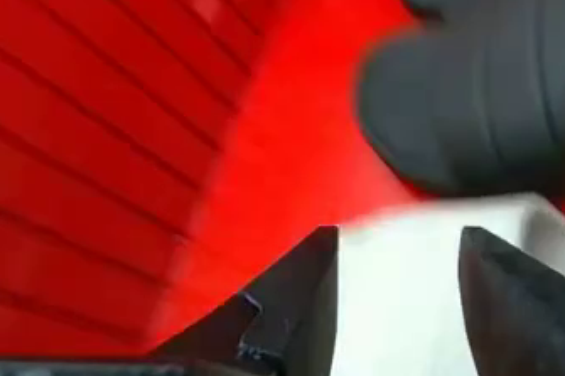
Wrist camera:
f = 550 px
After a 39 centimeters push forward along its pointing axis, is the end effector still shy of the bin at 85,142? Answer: no
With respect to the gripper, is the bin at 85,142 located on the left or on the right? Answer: left
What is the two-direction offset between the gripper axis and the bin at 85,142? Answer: left by 14.8 centimeters, down by 3.5 centimeters
